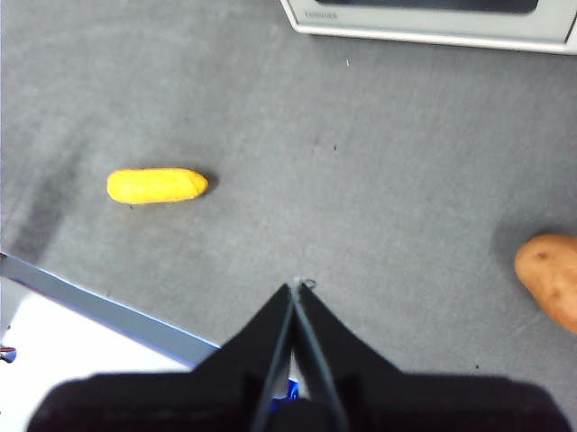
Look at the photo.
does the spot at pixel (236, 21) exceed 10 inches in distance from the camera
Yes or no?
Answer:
Yes
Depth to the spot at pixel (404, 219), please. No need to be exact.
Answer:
17 inches
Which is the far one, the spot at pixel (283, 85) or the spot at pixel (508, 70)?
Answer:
The spot at pixel (283, 85)
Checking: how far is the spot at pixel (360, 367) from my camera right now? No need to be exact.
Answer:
3 inches
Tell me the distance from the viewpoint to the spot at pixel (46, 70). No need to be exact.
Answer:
26 inches
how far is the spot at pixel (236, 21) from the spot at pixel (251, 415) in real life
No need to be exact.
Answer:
23 inches
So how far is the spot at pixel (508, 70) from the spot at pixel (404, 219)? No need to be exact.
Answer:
8 inches
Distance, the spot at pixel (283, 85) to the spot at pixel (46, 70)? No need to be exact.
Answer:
17 inches
